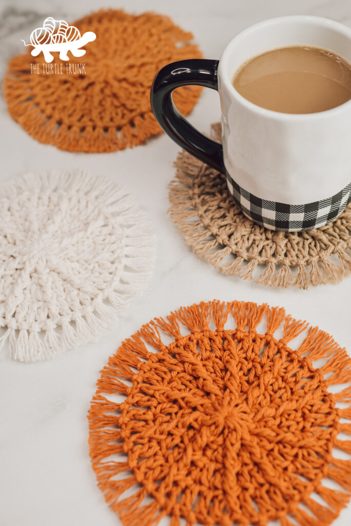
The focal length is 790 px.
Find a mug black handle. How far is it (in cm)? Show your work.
Location: (173, 115)
Edge pixels: (175, 62), (206, 163)
Span in pixels = sqrt((206 - 175)**2 + (163 - 62)**2) = 106 px
Actual span ~ 7.0 cm
Depth = focal length * actual span / span in pixels = 790 * 7.0 / 106 = 52.2 cm
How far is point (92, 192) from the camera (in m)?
0.576
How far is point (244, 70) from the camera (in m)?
0.511
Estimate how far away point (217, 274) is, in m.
0.537
